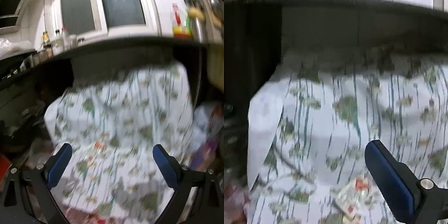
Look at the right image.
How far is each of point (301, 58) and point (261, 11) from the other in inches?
9.32

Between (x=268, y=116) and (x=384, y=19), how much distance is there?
55.8 centimetres

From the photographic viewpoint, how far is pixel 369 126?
528mm

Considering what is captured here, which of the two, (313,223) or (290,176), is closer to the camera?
(313,223)

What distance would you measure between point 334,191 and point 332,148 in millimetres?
126

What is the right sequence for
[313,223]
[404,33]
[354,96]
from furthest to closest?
[404,33] > [354,96] > [313,223]

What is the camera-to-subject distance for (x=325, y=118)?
48.3 cm

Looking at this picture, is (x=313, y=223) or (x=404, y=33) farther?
(x=404, y=33)

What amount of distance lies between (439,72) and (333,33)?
0.424 m

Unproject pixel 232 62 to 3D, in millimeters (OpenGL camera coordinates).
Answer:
(-295, 139, -499)

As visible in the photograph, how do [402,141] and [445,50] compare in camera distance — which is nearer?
[402,141]

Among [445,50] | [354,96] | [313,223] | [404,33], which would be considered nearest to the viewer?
[313,223]

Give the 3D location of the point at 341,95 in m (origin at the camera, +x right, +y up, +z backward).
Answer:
(0.014, 0.044, -0.526)

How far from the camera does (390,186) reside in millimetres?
92

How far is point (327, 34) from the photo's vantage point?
27.83 inches

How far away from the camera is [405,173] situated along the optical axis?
0.296ft

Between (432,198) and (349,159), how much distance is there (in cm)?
44.2

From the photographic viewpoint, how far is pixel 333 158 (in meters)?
0.495

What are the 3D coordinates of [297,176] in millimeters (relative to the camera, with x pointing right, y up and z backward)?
(-90, -166, -482)

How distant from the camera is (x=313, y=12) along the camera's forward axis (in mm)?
668

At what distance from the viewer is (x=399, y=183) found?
0.086 metres

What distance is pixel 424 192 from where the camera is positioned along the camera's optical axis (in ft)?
0.250

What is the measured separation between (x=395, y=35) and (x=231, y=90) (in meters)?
0.625
